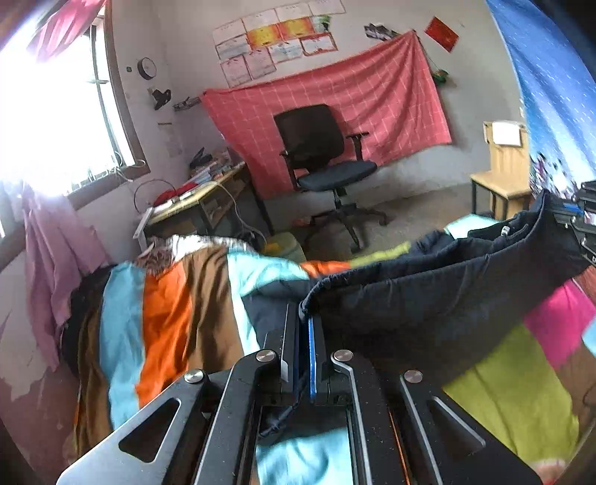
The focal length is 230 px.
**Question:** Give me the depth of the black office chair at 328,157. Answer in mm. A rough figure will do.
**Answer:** 1579 millimetres

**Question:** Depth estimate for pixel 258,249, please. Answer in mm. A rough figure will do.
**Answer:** 1067 millimetres

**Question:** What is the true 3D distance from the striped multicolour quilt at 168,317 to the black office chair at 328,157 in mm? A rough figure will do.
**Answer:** 1479 millimetres

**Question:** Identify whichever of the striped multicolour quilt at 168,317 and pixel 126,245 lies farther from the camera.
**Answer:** pixel 126,245

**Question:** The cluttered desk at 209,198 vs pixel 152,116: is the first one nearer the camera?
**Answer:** yep

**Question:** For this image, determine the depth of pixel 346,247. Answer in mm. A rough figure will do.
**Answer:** 1519 millimetres

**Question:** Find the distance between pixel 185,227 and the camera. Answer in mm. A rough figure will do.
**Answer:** 848 millimetres

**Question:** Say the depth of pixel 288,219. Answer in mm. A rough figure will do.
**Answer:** 2020 millimetres

